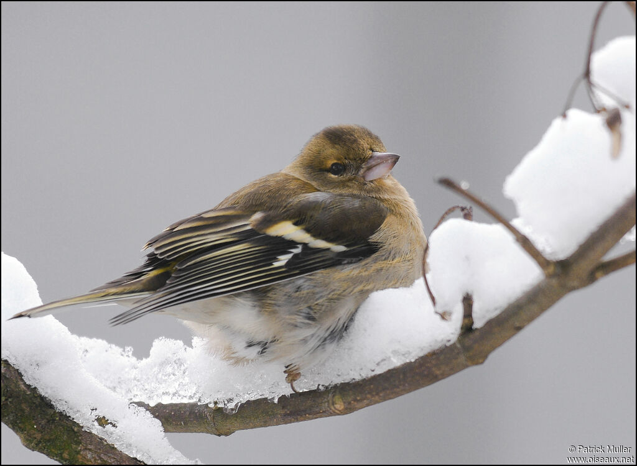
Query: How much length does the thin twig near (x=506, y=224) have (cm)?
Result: 4.7 cm.
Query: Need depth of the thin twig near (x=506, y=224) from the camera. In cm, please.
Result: 30.0 cm.
